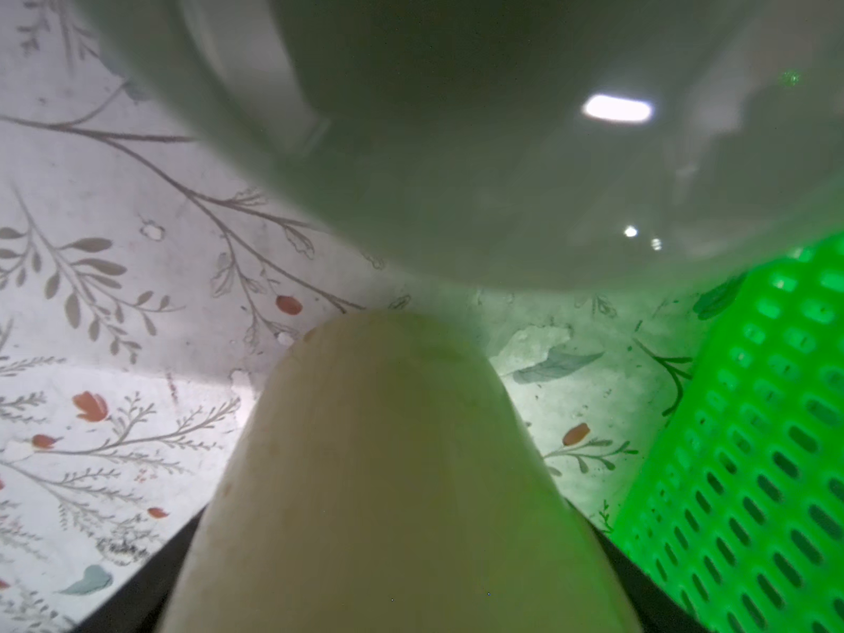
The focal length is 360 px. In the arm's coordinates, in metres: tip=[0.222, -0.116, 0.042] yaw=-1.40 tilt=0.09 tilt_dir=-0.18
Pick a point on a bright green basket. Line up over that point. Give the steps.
Bright green basket: at (773, 522)
Spot straight below the gripper: (397, 423)
Error right in the image ≈ 0.092 m
Error up in the image ≈ 0.005 m (measured in the arm's xy plane; from this camera angle, the point appears below the landing spot)
Image right, in the arm's axes = (cos(yaw), sin(yaw)) = (cos(-1.40), sin(-1.40)) = (0.170, -0.985)
Image up, in the arm's axes = (-sin(yaw), cos(yaw)) = (0.985, 0.170)
Move = error right · image right + error up · image up = 0.092 · (0.170, -0.985) + 0.005 · (0.985, 0.170) = (0.021, -0.090) m
New position = tip + move = (0.222, -0.116) + (0.021, -0.090) = (0.243, -0.206) m
Distance to move = √(0.021² + (-0.090)²) = 0.092 m
Lined up to begin with (within 0.02 m)? 0.092 ≥ 0.02, so no
